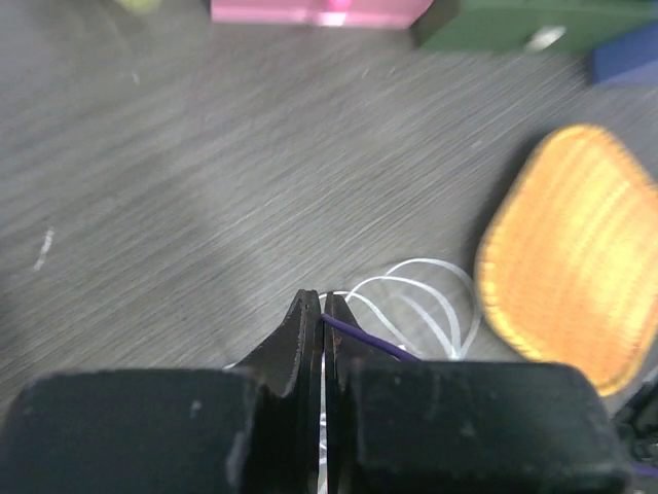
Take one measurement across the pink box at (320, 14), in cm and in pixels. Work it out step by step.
True size: about 14.6 cm
Edge pixels: (212, 14), (421, 14)
Size in pixels = 421 - 212 = 209 px
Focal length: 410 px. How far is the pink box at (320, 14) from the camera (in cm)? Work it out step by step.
Depth = focal length * true size / size in pixels = 410 * 14.6 / 209 = 28.6 cm
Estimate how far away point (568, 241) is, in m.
0.348
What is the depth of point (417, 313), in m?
0.306
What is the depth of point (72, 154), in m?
0.229
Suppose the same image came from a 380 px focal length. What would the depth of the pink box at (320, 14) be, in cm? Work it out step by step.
Depth = focal length * true size / size in pixels = 380 * 14.6 / 209 = 26.5 cm
